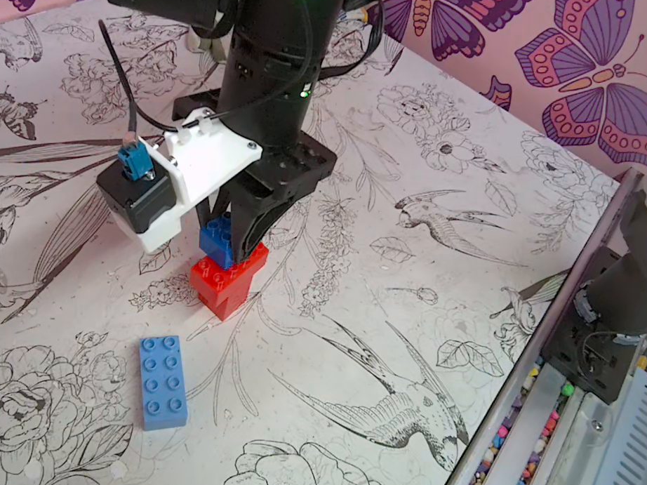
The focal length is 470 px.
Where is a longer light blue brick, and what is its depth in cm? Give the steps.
Position in the image: (163, 382)
Edges: (157, 337), (167, 428)
Apparent size = sqrt((167 - 157)^2 + (428 - 337)^2) = 92 px
Actual size: about 6.7 cm
Depth = focal length * actual size / apparent size = 470 * 6.7 / 92 = 34.2 cm
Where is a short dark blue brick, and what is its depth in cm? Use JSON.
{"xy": [217, 238], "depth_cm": 36.8}
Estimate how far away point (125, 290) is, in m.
0.420
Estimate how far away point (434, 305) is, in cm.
47.0
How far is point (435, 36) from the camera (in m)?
0.770
